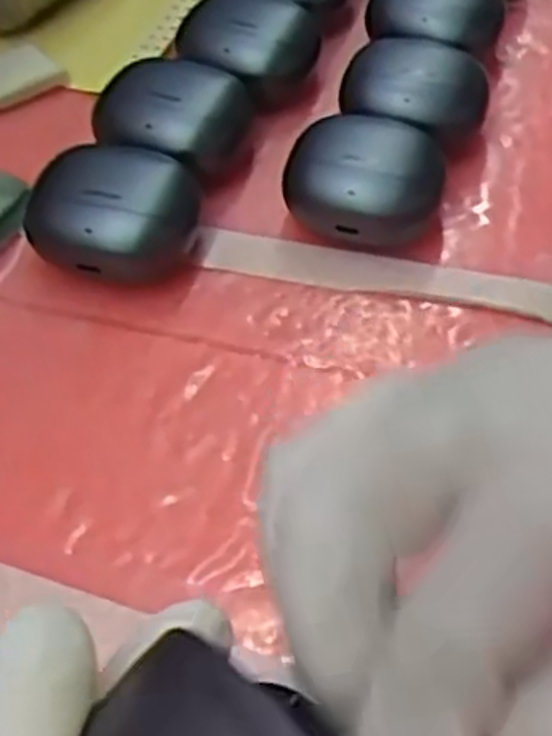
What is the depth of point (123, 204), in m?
0.320
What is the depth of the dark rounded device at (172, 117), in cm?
36.6
